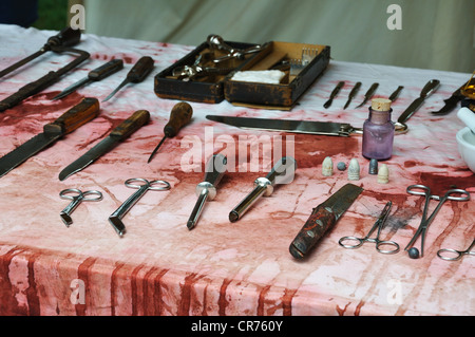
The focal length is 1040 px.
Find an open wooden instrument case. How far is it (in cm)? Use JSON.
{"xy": [245, 88], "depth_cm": 171.5}
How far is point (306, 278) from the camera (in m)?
1.229
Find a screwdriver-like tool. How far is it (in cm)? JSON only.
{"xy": [208, 186], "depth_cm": 138.5}
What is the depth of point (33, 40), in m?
2.099
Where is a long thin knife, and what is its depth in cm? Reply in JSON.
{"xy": [288, 126], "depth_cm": 163.8}
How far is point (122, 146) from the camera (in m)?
1.573
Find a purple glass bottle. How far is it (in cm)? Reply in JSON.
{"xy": [378, 131], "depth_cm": 150.2}
